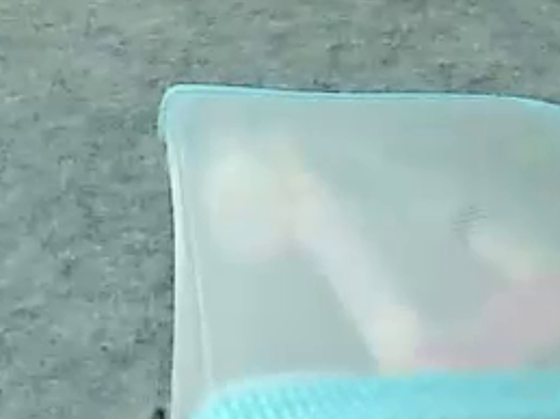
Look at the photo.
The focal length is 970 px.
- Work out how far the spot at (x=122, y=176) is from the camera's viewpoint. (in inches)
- Approx. 11.8in.
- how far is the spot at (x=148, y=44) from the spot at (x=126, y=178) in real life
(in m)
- Approx. 0.069m.
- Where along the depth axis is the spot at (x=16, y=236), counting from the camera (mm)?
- Approx. 281mm.
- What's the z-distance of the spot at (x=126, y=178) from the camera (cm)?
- Approx. 29.8cm.
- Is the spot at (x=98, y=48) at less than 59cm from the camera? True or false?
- True.
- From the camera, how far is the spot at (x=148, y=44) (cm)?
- Approx. 34.7cm.
